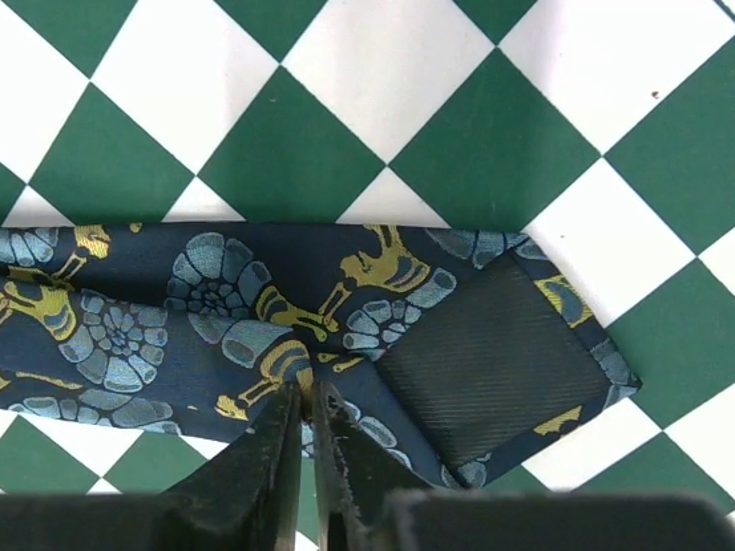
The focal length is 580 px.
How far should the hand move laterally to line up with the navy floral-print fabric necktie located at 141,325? Looks like 4.6 cm to the left.
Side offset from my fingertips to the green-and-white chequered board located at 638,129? Best guess: 7.9 cm to the right.
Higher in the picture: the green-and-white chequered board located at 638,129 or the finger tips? In the picture, the green-and-white chequered board located at 638,129 appears higher than the finger tips.
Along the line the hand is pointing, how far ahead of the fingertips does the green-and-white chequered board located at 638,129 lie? About 4.2 cm.
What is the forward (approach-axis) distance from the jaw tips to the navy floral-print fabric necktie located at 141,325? Around 2.0 cm to go.
